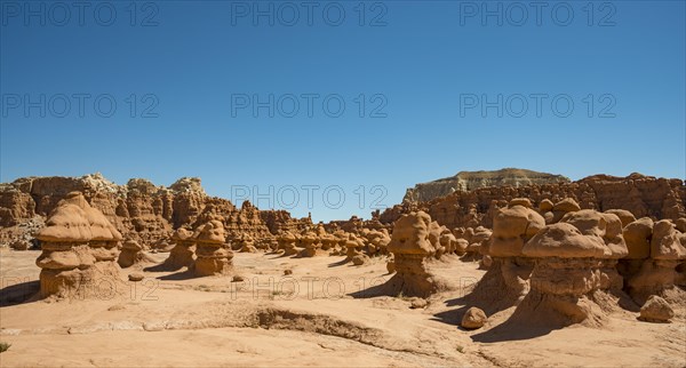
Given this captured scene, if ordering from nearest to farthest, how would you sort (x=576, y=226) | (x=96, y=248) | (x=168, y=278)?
(x=576, y=226) < (x=96, y=248) < (x=168, y=278)

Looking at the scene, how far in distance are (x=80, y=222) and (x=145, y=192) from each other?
51446 millimetres

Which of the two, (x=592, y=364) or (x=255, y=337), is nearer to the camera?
(x=592, y=364)

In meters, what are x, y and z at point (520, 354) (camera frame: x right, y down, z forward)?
(3.27, 3.15, 8.17)

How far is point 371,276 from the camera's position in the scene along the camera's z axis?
20516mm

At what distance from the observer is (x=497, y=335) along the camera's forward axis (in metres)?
9.63

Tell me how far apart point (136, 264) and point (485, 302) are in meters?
19.6

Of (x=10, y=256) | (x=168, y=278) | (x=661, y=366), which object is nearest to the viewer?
(x=661, y=366)

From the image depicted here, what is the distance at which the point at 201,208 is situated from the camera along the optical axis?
58750 millimetres

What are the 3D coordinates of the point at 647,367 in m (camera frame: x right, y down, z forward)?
(4.83, 2.91, 7.03)

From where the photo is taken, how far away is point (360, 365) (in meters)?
7.40

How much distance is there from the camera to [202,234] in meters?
20.9

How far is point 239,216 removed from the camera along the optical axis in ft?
196

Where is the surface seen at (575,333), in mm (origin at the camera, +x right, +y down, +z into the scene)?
(4599, 2949, 8773)

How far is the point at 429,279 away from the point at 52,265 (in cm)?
1129

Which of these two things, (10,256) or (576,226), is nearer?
(576,226)

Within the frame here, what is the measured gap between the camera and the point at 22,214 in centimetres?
5409

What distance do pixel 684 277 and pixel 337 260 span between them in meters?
21.4

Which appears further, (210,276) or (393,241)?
(210,276)

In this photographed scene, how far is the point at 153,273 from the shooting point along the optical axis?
22219 mm

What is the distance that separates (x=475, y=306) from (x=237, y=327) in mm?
6194

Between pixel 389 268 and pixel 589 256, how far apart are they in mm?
10752

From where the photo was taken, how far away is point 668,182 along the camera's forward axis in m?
40.4
